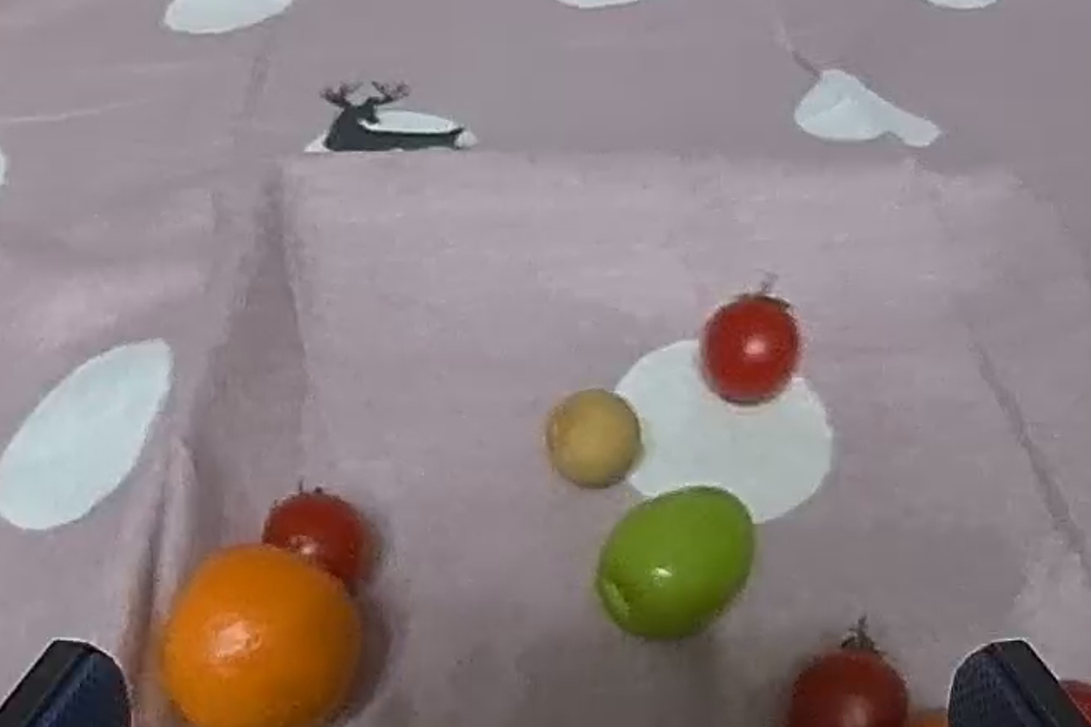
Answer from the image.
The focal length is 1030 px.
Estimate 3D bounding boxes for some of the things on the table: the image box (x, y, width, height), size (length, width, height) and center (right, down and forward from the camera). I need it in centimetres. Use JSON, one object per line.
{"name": "green mango", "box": [595, 486, 160, 154], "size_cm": [3.9, 2.7, 2.8], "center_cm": [3.3, 5.3, 24.9]}
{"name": "small tan round fruit", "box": [546, 389, 96, 98], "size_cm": [2.3, 2.2, 1.8], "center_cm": [1.3, 2.4, 28.3]}
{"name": "red cherry tomato", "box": [700, 293, 102, 113], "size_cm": [2.8, 2.3, 2.0], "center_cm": [6.2, -0.3, 31.0]}

